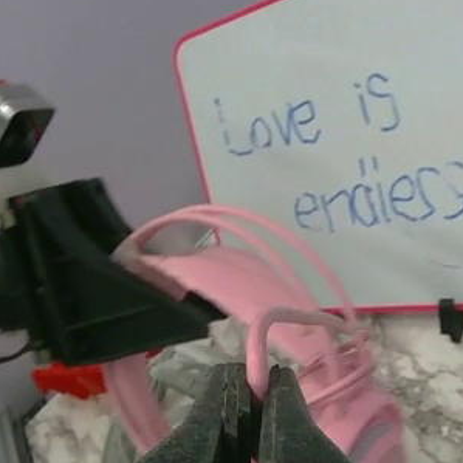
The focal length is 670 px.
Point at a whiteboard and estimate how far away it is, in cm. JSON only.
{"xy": [403, 96], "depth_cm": 55.5}
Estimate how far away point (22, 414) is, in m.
0.970
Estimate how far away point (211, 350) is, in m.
0.674
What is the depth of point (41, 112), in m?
0.373
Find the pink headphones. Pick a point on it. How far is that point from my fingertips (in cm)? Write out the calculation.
Where the fingertips would meet: pixel (261, 379), depth ~ 14.9 cm
Pink headphones: pixel (242, 281), depth ~ 35.4 cm
Forward = object depth - fingertip depth = 35.4 - 14.9 = 20.5 cm
Right of the fingertips ~ -1.8 cm
Down from the fingertips ~ -2.6 cm
Straight-line distance = sqrt(forward**2 + right**2 + down**2) = sqrt(20.5**2 + (-1.8)**2 + (-2.6)**2) = 20.7 cm
